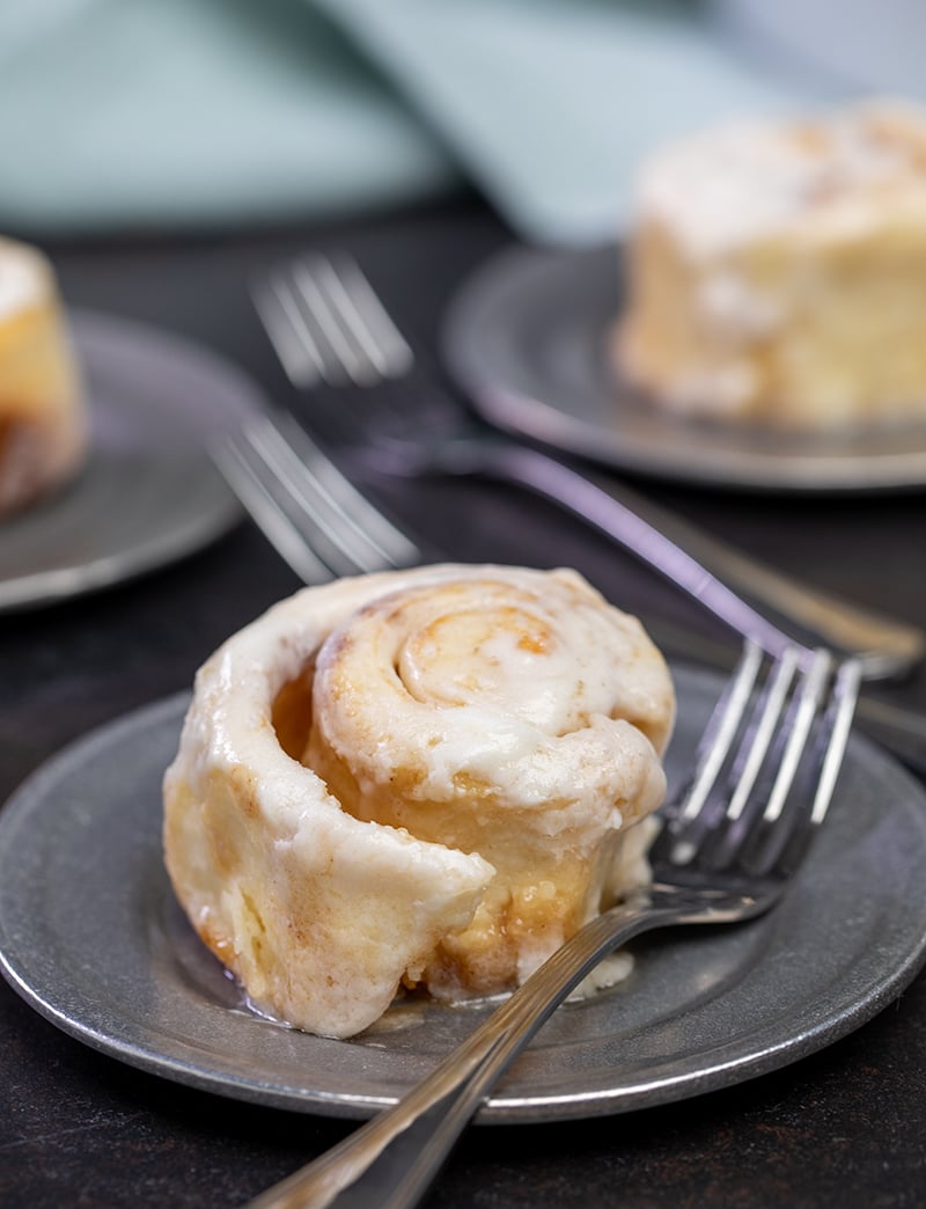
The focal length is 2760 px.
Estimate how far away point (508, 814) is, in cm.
42.1
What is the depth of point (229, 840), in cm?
43.0
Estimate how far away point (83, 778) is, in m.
0.473
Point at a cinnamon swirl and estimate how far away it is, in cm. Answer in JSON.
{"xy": [414, 786], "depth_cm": 42.0}
